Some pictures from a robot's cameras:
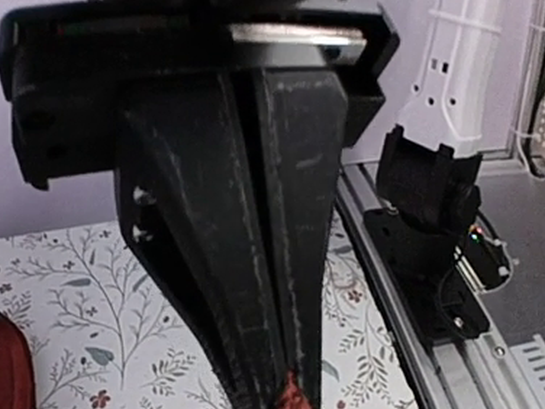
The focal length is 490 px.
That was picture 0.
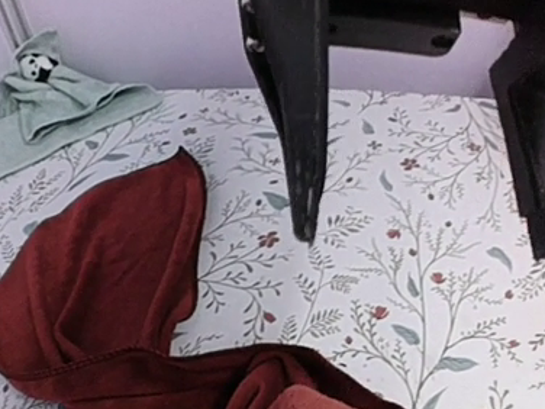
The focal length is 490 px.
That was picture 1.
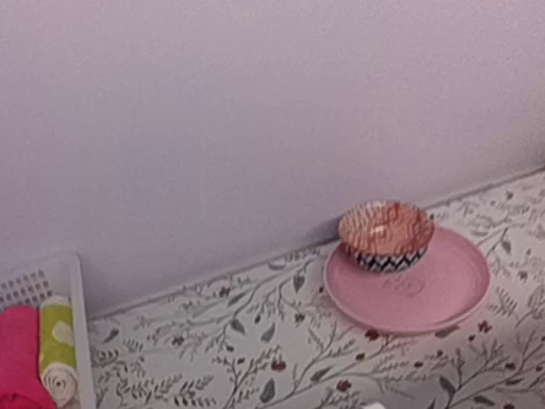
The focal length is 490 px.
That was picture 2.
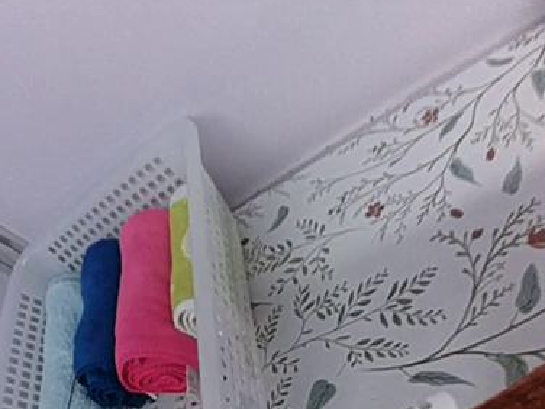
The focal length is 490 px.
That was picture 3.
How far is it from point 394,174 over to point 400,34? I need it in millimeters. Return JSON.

{"answer_mm": 120}

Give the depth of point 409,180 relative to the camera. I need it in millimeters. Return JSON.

{"answer_mm": 359}

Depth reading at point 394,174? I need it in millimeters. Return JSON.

{"answer_mm": 371}

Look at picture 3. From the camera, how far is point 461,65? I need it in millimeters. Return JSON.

{"answer_mm": 390}

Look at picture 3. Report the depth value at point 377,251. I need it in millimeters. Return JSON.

{"answer_mm": 341}

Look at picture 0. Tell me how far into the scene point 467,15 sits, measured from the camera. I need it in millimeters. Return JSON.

{"answer_mm": 335}

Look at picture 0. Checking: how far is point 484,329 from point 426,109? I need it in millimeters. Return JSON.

{"answer_mm": 202}

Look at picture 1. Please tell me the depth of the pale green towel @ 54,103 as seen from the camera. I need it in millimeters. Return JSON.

{"answer_mm": 634}

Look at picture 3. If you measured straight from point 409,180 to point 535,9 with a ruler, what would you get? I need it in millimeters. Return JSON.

{"answer_mm": 201}

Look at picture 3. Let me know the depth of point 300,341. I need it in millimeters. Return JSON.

{"answer_mm": 336}

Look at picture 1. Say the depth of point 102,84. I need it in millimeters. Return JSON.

{"answer_mm": 665}

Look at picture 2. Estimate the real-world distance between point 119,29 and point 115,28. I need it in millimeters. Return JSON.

{"answer_mm": 5}

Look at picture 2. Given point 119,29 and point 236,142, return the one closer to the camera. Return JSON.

{"answer": "point 119,29"}

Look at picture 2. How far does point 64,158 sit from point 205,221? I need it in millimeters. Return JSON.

{"answer_mm": 193}

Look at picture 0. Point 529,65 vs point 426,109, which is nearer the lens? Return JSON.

{"answer": "point 426,109"}

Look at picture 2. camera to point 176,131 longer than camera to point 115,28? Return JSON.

{"answer": true}

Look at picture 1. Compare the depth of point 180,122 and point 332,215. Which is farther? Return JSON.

{"answer": "point 180,122"}

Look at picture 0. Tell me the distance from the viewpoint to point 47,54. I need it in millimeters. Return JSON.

{"answer_mm": 91}

